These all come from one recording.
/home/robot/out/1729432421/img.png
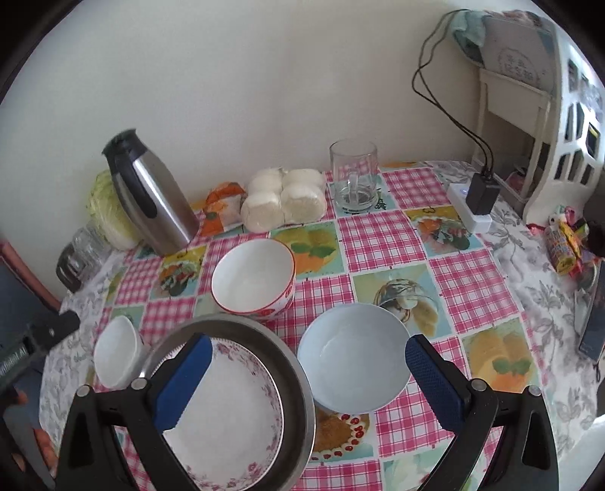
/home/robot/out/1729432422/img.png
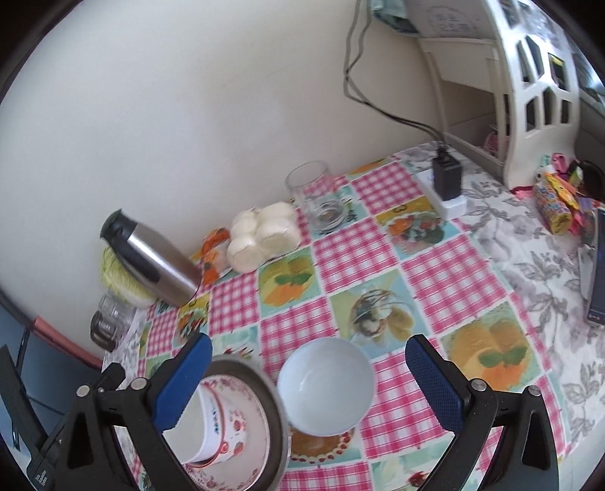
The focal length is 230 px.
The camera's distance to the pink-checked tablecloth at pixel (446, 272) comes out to 28.6 centimetres.
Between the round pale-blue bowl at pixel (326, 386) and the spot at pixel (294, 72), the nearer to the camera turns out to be the round pale-blue bowl at pixel (326, 386).
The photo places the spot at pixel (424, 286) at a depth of 29.3 centimetres.
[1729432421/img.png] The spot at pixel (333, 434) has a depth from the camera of 20.1 centimetres.
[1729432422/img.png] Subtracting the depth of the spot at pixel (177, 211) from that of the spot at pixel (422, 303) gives -26.9 centimetres.
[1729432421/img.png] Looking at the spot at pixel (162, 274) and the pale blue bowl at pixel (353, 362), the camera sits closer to the pale blue bowl at pixel (353, 362).
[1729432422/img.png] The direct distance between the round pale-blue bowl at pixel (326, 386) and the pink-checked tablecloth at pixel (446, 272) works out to 22.3 centimetres.
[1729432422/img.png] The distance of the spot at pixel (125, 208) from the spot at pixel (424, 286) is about 73.1 centimetres.
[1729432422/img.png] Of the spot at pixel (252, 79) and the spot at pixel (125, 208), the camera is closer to the spot at pixel (252, 79).
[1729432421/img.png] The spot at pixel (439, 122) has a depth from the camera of 43.8 centimetres.
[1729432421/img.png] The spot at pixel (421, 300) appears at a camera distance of 27.8 centimetres.
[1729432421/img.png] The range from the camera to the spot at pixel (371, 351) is 22.7 centimetres.
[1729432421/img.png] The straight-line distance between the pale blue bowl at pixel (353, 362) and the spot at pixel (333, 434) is 8.5 centimetres.
